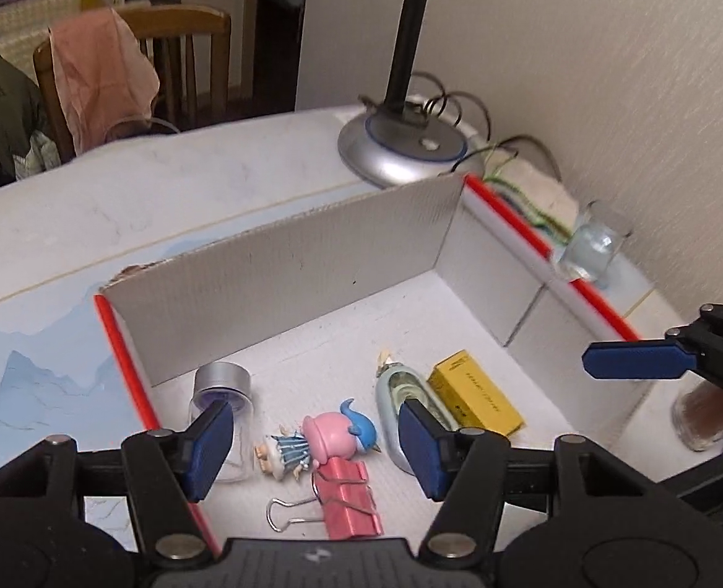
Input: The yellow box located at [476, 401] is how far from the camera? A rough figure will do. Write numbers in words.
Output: thirty-one centimetres
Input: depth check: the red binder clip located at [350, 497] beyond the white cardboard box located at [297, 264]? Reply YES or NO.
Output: NO
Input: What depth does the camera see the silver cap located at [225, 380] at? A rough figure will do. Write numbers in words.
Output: twenty-eight centimetres
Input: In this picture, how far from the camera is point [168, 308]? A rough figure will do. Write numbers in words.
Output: twenty-six centimetres
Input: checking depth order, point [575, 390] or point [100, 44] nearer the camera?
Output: point [575, 390]
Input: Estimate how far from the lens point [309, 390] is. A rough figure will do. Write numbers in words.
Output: thirty-three centimetres
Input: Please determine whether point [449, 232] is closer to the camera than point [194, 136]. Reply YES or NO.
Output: YES
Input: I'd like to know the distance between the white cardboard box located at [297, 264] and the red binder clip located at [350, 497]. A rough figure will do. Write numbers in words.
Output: sixteen centimetres
